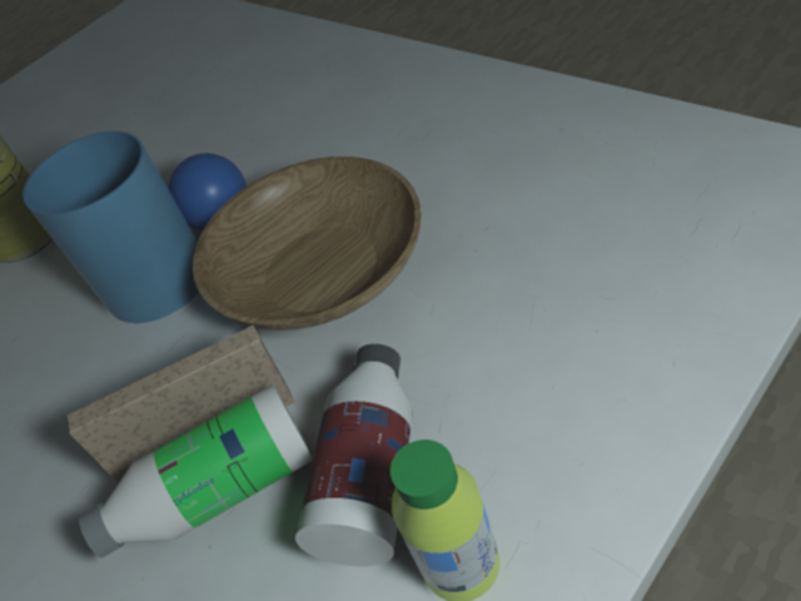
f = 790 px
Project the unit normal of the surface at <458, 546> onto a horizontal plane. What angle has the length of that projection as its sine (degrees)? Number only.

90

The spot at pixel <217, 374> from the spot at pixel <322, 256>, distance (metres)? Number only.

0.16

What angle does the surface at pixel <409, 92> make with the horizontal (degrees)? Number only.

0

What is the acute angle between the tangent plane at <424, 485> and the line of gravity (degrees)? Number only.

90

